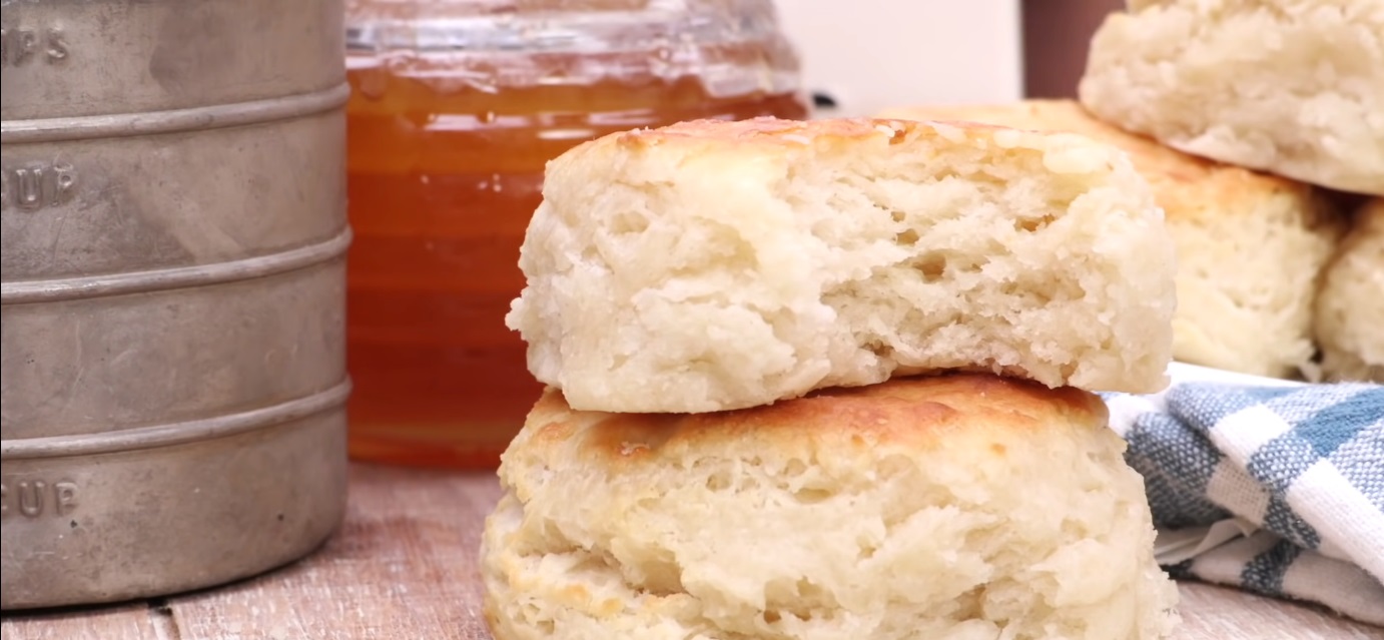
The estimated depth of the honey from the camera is 14.8 inches.
